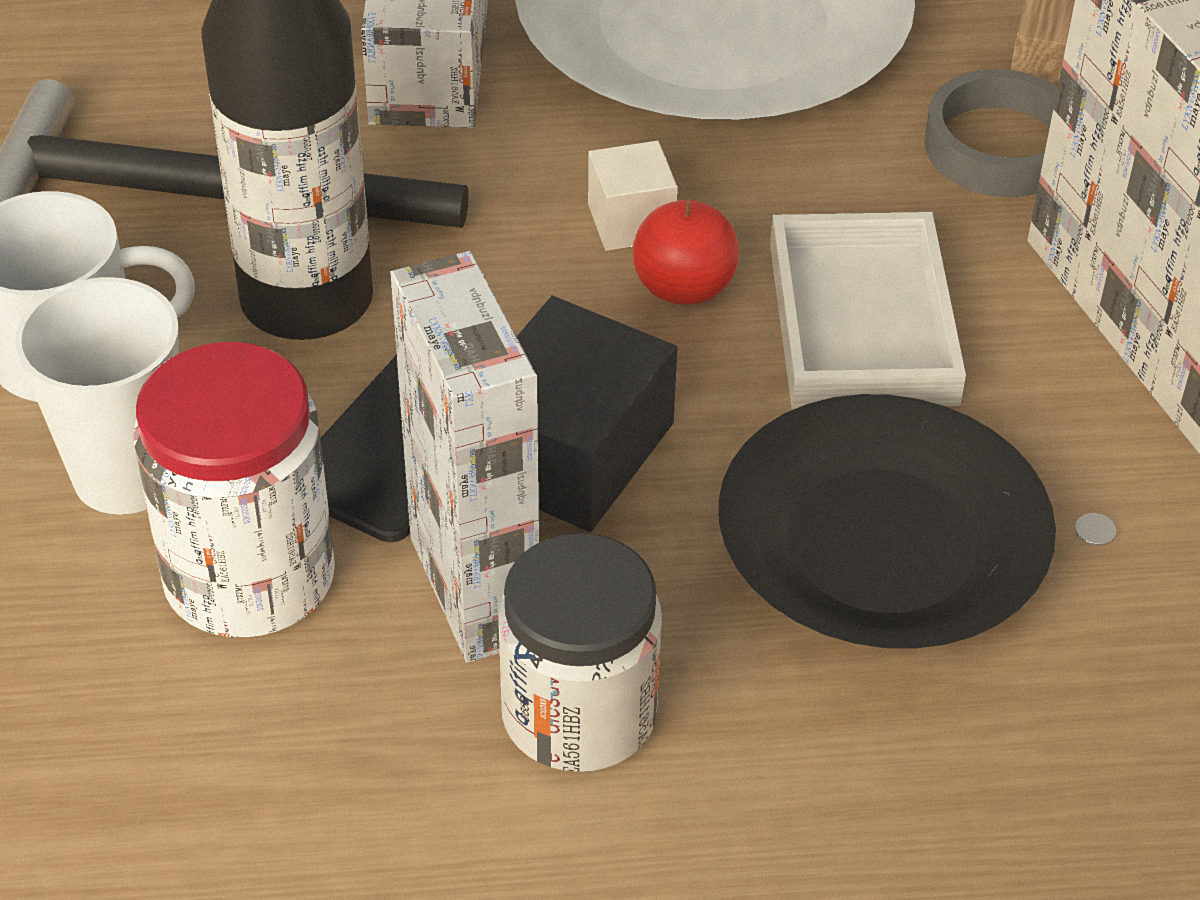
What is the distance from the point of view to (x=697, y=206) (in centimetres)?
128.8

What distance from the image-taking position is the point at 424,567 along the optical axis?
1.176 metres

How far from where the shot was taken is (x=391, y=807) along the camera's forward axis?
108.0cm

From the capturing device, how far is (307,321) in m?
1.280

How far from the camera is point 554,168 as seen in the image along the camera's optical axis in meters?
1.391

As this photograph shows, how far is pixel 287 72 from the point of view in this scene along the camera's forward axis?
3.784ft

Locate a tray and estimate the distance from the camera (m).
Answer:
(865,307), 1.308 m

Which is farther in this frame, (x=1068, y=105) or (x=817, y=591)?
(x=1068, y=105)

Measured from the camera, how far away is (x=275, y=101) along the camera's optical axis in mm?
1165

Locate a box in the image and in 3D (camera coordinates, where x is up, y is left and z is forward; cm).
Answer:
(594, 406), at (2.2, 0.3, 117.4)

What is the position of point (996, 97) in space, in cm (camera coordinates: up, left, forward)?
(21.8, -24.6, 142.9)

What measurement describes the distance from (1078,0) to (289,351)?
46.8cm

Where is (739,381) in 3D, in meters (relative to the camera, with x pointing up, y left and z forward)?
(0.038, -0.077, 1.272)

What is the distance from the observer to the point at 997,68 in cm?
146.2

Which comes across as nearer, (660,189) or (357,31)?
(660,189)

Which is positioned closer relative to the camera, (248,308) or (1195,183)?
(1195,183)

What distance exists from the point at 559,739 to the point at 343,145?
0.344 meters

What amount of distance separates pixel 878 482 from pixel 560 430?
0.178 m

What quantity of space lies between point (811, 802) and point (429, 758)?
18.2cm
